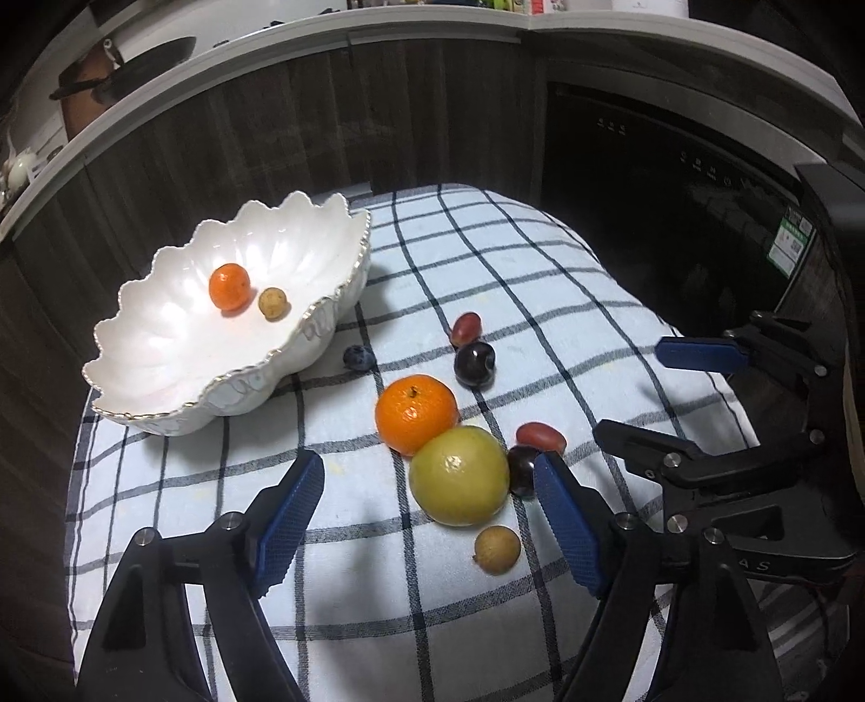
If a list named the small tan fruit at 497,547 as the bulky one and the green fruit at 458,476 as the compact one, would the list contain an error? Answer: yes
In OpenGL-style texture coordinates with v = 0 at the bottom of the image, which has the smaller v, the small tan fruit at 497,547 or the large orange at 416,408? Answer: the small tan fruit
